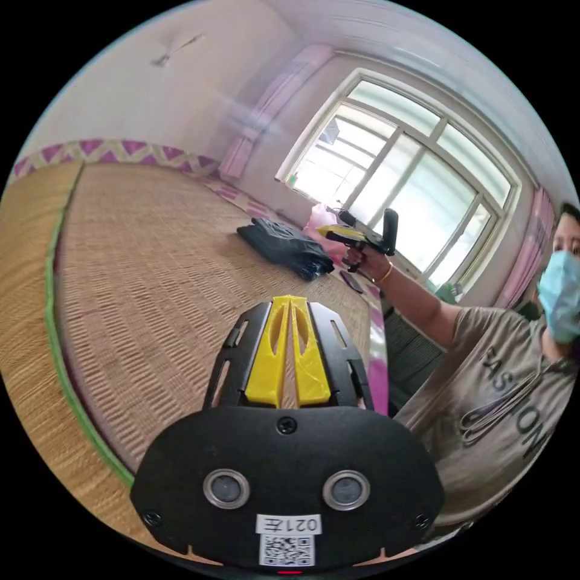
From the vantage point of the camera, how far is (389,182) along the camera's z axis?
1.743 m

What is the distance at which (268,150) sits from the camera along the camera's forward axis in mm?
1985

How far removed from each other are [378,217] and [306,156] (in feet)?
4.602

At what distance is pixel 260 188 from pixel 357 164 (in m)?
1.456

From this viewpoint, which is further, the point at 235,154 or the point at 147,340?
the point at 235,154

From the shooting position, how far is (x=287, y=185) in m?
2.100

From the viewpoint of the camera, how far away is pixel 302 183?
2.178 meters

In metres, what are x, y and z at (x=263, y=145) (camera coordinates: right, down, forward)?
(-0.438, -2.278, 1.976)

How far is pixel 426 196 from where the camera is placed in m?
1.592

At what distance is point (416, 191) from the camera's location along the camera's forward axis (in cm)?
163.4

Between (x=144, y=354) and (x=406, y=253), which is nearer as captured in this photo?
(x=144, y=354)

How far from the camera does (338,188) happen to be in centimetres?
206.6

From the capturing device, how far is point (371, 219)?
2001 mm

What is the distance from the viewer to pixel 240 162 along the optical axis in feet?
6.815

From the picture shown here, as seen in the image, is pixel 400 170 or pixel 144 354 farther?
pixel 400 170

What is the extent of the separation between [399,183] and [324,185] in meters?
1.049

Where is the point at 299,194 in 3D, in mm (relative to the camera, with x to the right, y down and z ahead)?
(104, -1372, 2091)

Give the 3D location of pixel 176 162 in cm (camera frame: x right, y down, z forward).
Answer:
(-162.0, -185.2, 161.2)

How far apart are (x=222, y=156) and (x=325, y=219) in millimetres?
2199

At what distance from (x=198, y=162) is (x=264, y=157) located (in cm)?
103.2

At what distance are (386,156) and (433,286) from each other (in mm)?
1885
